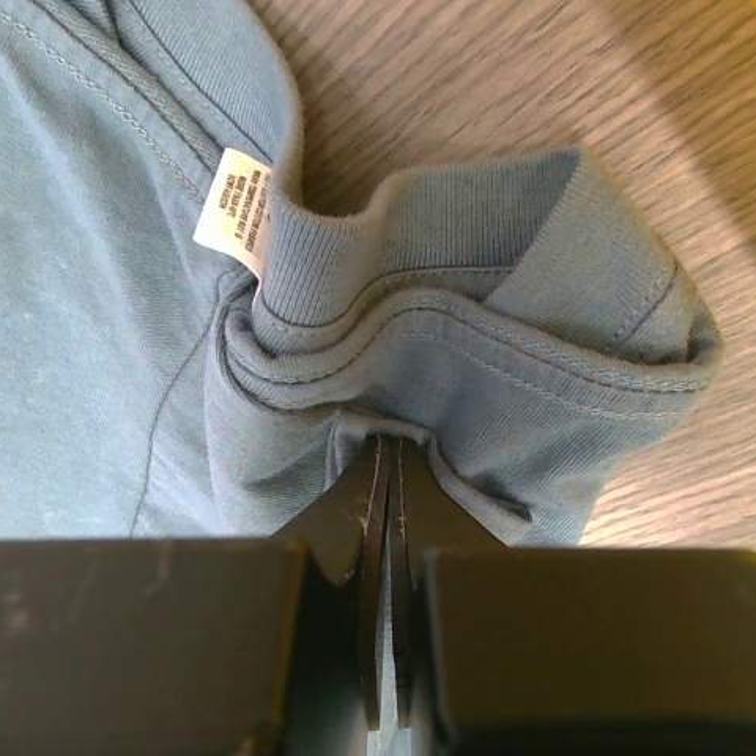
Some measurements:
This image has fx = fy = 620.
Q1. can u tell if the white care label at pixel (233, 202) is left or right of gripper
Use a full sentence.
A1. Relative to the gripper, the white care label at pixel (233, 202) is on the left.

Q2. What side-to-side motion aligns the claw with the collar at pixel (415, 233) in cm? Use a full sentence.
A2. Measured sideways from the fingers, the position of the collar at pixel (415, 233) is 0.6 cm right.

